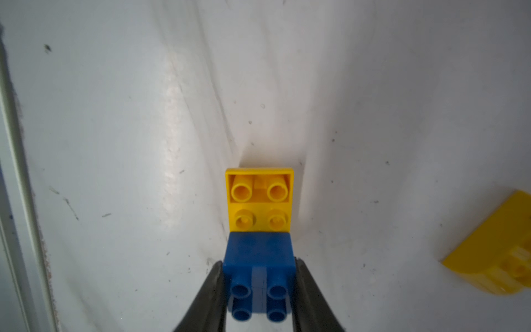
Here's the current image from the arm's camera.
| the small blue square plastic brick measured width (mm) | 29 |
